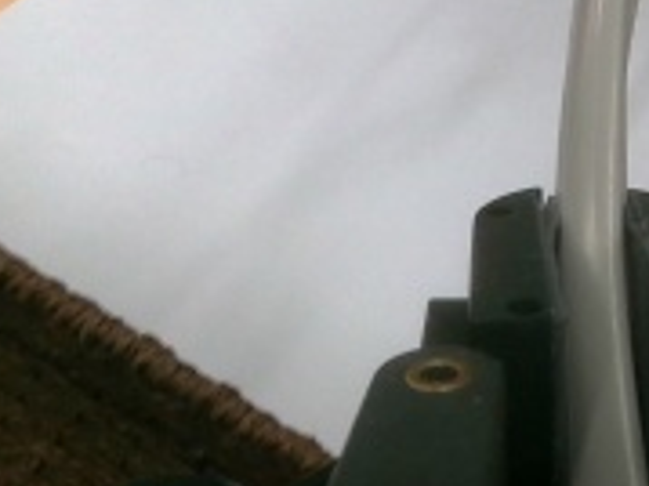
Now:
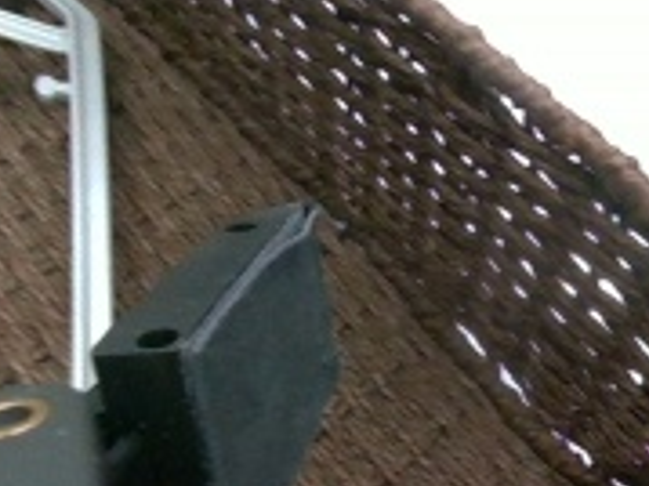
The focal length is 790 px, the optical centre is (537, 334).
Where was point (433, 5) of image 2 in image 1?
[173, 366]
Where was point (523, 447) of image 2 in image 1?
out of view
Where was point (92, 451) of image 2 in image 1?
on the gripper
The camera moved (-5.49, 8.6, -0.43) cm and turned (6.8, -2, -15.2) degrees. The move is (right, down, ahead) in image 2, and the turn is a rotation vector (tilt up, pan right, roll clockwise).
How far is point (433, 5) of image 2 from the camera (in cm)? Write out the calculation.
Same point in image 1: (173, 366)
Lens distortion: small
With the camera's turn undone = (173, 366) rotated by (-6.8, 2, 15.2) degrees = (196, 366)
Parallax in y = 366 - 5 = 361 px
Pixels from centre = 366 - 334 = 32 px
Depth = (focal length × move down - pixels from centre × move ahead) / parallax = (790 × 8.6 - 32 × (-0.43)) / 361 = (6794 - (-13.76)) / 361 = 6807.76 / 361 = 18.9 cm
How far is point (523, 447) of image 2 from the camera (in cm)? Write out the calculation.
Same point in image 1: out of view, so can't triangulate
Estimated depth ≈ 25.6 cm
